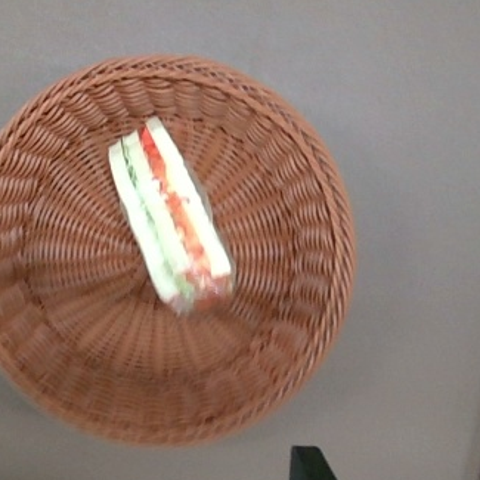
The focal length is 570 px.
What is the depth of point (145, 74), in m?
0.402
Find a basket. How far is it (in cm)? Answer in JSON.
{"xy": [30, 278], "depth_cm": 47.4}
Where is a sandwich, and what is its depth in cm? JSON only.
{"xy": [169, 216], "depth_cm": 37.3}
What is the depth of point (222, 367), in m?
0.479
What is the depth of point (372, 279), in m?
0.482
